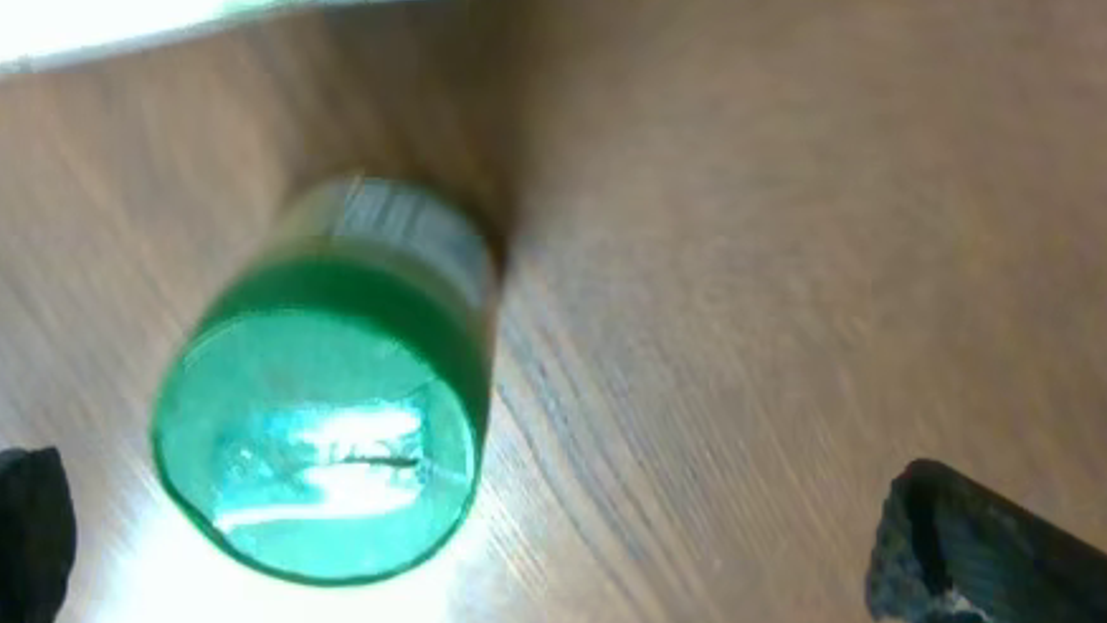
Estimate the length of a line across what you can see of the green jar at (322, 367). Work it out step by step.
True size ~ 6.0 cm
Opposite edges: (218, 298), (478, 471)
Size in the image = sqrt((478 - 218)**2 + (471 - 298)**2) = 312 px
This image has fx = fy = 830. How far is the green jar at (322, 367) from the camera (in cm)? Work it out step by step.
Distance from the camera = focal length * true size / size in the image = 830 * 6.0 / 312 = 16.0 cm
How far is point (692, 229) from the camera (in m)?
0.227
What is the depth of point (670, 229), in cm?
22.8
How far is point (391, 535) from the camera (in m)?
0.161
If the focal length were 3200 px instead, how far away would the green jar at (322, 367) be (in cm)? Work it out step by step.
Distance from the camera = focal length * true size / size in the image = 3200 * 6.0 / 312 = 61.5 cm
